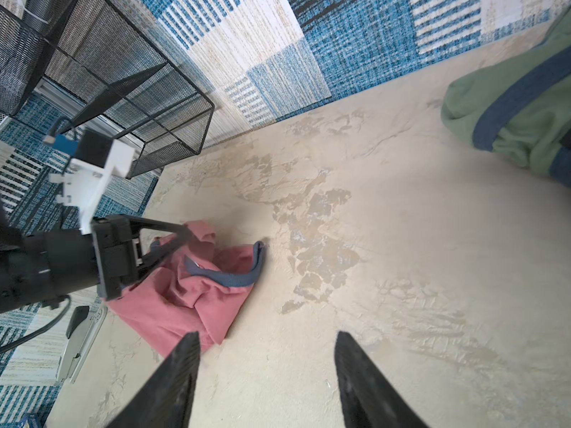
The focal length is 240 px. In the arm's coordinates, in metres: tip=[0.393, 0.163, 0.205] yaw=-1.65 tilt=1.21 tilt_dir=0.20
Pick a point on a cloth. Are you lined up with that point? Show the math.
Cloth: pixel (176, 304)
Where the gripper would land if it went straight down: (388, 379)
Gap right in the picture ≈ -0.244 m
Gap up in the picture ≈ 0.092 m
Picture right, in the arm's axes = (cos(yaw), sin(yaw)) = (cos(-1.65), sin(-1.65)) = (-0.079, -0.997)
Picture up, in the arm's axes = (-sin(yaw), cos(yaw)) = (0.997, -0.079)
Move = gap right * picture right + gap up * picture up = -0.244 * (-0.079, -0.997) + 0.092 * (0.997, -0.079) = (0.111, 0.236) m
New position = tip + move = (0.393, 0.163) + (0.111, 0.236) = (0.504, 0.399) m
Length of the move = sqrt(0.111^2 + 0.236^2) = 0.261 m
Lined up (within 0.02 m)? 0.261 >= 0.02, so no
